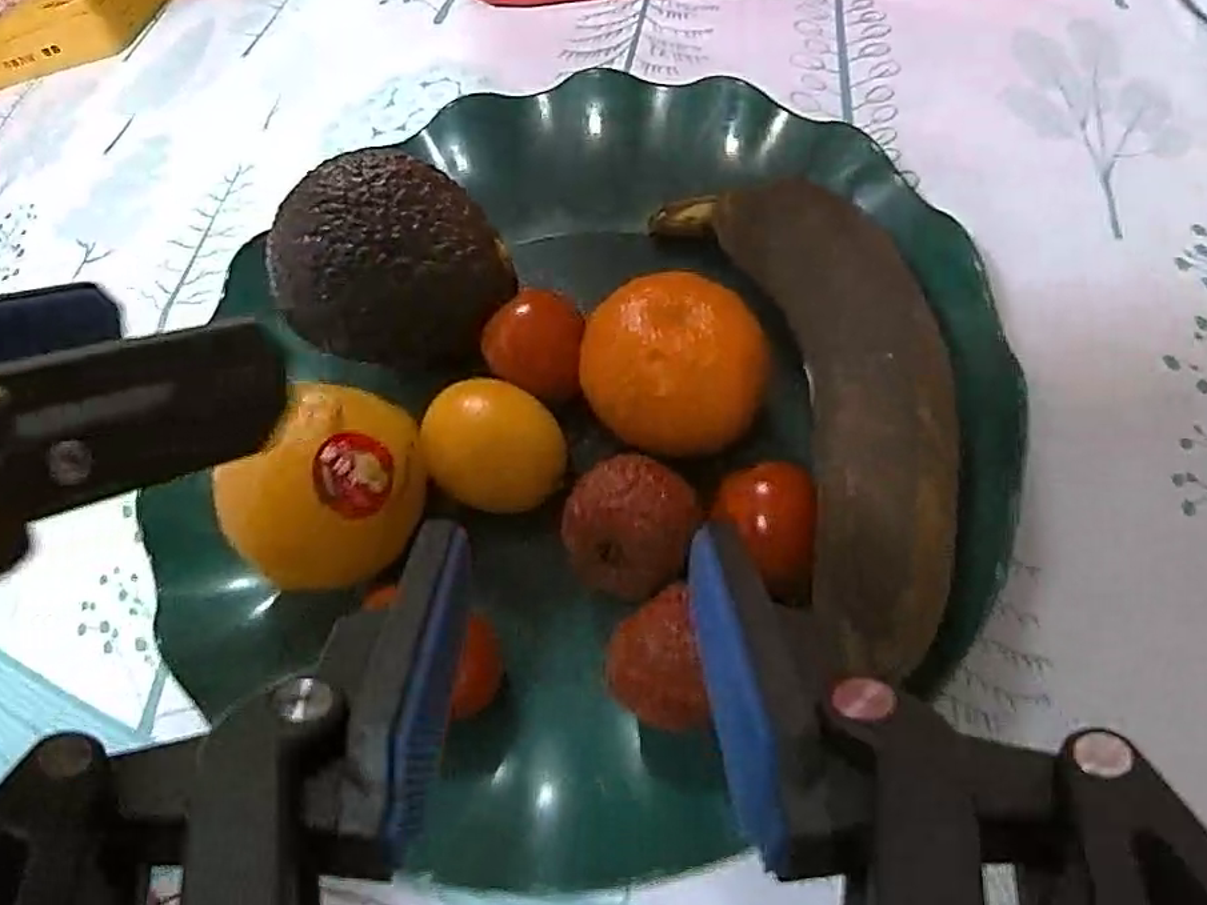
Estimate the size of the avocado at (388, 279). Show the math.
True span ~ 5.8 cm
Edges: (331, 354), (461, 185)
Apparent span = sqrt((461 - 331)**2 + (354 - 185)**2) = 213 px
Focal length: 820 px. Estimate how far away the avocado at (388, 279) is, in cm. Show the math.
Depth = focal length * true span / apparent span = 820 * 5.8 / 213 = 22.3 cm
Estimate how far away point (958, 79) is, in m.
0.27
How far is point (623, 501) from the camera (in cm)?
17.3
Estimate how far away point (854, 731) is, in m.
0.07
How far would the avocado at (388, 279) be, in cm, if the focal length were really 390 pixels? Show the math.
Depth = focal length * true span / apparent span = 390 * 5.8 / 213 = 10.6 cm
